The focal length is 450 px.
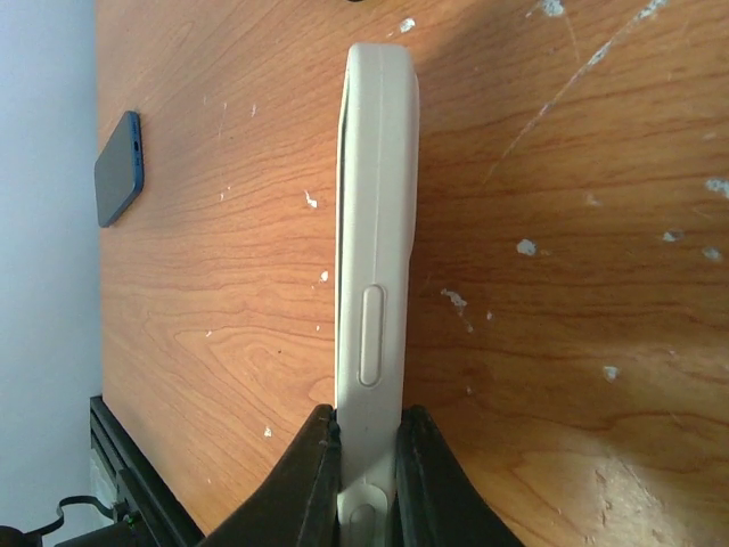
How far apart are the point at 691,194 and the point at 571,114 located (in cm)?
3.1

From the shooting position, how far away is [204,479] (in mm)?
282

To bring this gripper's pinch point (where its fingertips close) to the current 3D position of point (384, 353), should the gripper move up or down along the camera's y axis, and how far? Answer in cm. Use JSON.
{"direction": "up", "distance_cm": 1.8}

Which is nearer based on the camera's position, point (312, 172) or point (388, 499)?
point (388, 499)

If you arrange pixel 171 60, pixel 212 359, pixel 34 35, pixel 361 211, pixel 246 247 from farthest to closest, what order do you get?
pixel 34 35
pixel 171 60
pixel 212 359
pixel 246 247
pixel 361 211

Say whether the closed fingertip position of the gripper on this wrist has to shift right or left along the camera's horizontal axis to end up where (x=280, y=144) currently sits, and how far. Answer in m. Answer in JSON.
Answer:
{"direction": "left", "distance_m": 0.038}

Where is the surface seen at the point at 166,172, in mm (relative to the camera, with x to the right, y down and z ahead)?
(-143, -71, 321)

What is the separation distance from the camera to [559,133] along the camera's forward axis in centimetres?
10.1

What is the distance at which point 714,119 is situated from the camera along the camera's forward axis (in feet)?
0.261

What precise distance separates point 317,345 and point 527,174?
10.7cm

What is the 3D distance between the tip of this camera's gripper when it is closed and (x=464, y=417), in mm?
40

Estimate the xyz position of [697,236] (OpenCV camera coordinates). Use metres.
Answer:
(0.062, -0.006, 0.082)

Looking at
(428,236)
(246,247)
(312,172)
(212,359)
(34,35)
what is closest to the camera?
(428,236)

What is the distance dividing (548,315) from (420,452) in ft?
0.173

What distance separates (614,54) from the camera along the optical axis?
0.301 feet

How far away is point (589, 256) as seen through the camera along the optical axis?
9.7 centimetres

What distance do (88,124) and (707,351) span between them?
2.234 feet

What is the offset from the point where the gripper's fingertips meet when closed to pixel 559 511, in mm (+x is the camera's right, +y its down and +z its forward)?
(45, 24, 8)

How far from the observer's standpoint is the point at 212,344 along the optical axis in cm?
26.4

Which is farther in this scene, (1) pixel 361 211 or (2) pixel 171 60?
(2) pixel 171 60

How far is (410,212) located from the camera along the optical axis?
0.255ft

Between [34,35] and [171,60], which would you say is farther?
[34,35]

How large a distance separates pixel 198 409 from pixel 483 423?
0.727ft

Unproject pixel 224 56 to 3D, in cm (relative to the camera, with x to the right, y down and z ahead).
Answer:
(-7.5, -11.6, 24.0)

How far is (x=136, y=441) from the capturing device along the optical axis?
41.5 cm

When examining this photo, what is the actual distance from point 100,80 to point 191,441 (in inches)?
16.61

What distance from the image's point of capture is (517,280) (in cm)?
11.1
